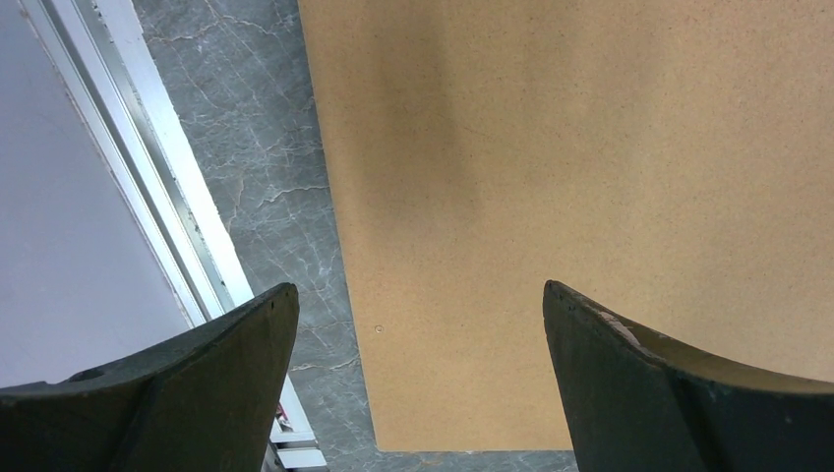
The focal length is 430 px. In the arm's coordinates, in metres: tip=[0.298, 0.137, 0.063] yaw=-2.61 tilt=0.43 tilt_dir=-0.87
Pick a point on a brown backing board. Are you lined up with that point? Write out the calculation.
Brown backing board: at (583, 143)
Going straight down, the gripper lands at: (427, 227)
Error right in the picture ≈ 0.064 m
Error up in the picture ≈ 0.040 m
Picture right, in the arm's axes = (cos(yaw), sin(yaw)) = (cos(-2.61), sin(-2.61)) = (-0.862, -0.507)
Picture up, in the arm's axes = (-sin(yaw), cos(yaw)) = (0.507, -0.862)
Move = error right × picture right + error up × picture up = 0.064 × (-0.862, -0.507) + 0.040 × (0.507, -0.862) = (-0.035, -0.067) m
Goal = tip + move = (0.298, 0.137) + (-0.035, -0.067) = (0.263, 0.070) m
Length of the move = √((-0.035)² + (-0.067)²) = 0.076 m
Lined up (within 0.02 m)? 0.076 ≥ 0.02, so no
